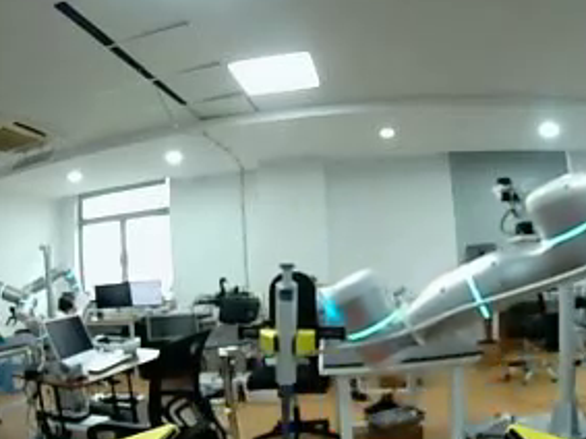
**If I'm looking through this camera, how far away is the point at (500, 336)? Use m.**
roughly 4.393m

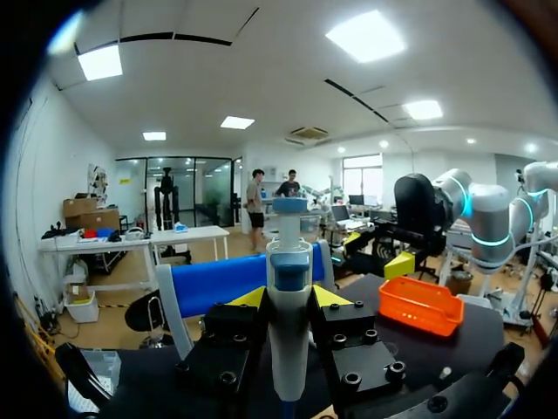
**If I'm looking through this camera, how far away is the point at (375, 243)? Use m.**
roughly 1.489m

